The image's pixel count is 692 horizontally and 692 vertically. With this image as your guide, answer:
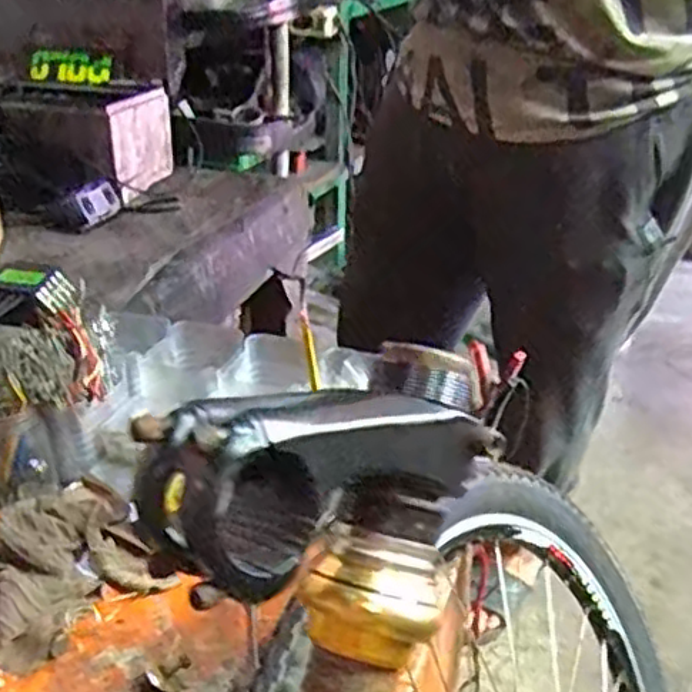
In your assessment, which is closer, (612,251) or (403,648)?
(403,648)

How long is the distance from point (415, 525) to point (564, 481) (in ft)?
3.293

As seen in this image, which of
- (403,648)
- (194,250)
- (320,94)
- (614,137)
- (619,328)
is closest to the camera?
(403,648)

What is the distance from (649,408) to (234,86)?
1.114m

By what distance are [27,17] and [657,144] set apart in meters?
1.159

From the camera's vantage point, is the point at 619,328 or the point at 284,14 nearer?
the point at 619,328

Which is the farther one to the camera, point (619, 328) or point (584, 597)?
point (619, 328)

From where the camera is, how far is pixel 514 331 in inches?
37.71

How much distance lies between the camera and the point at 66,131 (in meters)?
1.386

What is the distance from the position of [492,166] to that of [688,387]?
4.051ft

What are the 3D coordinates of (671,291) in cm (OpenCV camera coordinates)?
(90.9, -14.8, 245.6)

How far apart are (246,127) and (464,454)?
53.24 inches

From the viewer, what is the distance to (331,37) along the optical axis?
75.56 inches

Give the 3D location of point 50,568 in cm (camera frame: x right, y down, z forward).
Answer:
(-24.3, 18.4, 67.8)

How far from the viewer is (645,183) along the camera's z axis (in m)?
0.868

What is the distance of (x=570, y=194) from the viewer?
34.95 inches

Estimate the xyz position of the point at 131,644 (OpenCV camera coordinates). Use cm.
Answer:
(-16.7, 23.2, 64.1)

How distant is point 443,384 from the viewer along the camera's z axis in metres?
0.268

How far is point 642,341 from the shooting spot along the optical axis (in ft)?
7.101

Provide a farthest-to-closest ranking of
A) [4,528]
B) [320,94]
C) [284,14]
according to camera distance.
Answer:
[320,94], [284,14], [4,528]

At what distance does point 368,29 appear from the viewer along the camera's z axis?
2076 millimetres

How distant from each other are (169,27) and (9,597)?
1.121 meters

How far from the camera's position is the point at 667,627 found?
1.284m
